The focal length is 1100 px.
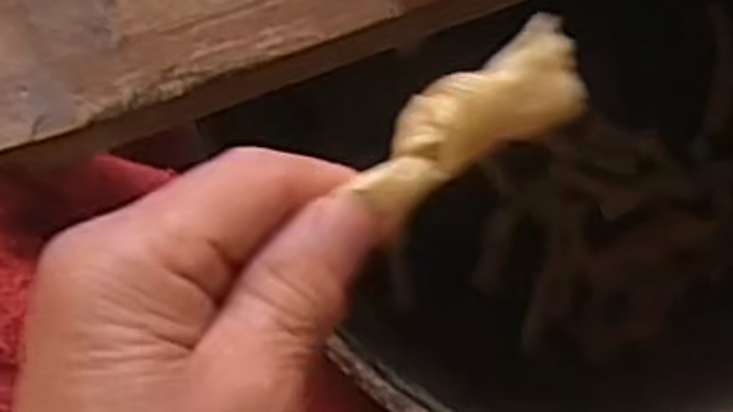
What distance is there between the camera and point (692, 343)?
2.061ft

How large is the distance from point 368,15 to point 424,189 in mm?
91

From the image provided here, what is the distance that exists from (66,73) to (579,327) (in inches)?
14.95

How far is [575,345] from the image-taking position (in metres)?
0.635

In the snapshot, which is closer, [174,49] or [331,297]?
[331,297]

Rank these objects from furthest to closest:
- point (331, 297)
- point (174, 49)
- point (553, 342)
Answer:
1. point (553, 342)
2. point (174, 49)
3. point (331, 297)

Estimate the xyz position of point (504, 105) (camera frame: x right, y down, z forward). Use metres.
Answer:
(0.034, -0.025, 0.269)

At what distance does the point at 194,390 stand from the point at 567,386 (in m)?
0.440

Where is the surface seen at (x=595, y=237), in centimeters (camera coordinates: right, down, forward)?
(13.7, 1.9, 64.5)

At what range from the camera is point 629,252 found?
0.642 metres

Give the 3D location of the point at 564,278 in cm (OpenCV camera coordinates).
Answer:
(11.8, 4.3, 64.5)

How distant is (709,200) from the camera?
64.1 cm

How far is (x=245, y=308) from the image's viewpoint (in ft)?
0.785

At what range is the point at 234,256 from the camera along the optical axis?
0.789ft

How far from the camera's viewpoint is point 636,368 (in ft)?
2.075

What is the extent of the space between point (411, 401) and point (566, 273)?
31.8 centimetres

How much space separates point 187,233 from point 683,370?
1.513 feet

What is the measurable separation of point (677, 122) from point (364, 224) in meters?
0.442

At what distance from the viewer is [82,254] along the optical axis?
0.229 metres

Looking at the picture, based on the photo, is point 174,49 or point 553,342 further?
point 553,342

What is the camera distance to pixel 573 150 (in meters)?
0.653

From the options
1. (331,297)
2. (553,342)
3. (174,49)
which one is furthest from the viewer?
(553,342)
